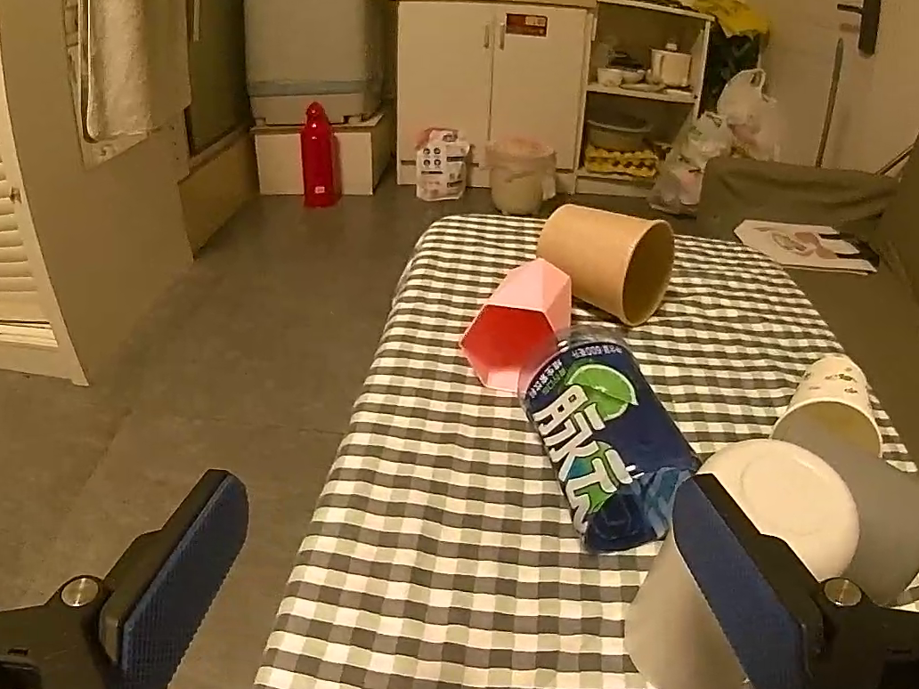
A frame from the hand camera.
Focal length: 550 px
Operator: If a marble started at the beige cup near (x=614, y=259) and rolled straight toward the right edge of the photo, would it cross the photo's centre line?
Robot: no
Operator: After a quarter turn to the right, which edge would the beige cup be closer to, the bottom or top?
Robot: bottom
